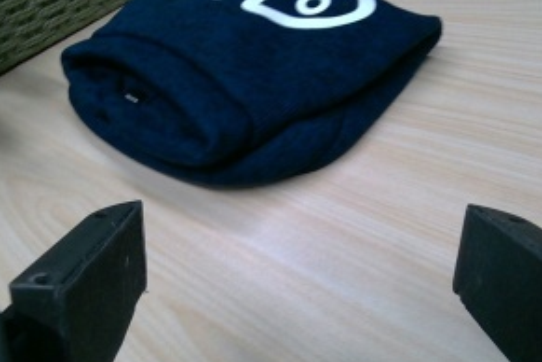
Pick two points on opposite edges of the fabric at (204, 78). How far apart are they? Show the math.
Real size ≈ 21.1 cm
Endpoints: (67, 78), (410, 78)
Size in the image = 410 − 67 = 343 px
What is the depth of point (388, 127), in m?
0.21
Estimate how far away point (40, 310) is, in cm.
6.1
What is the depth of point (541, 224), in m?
0.15
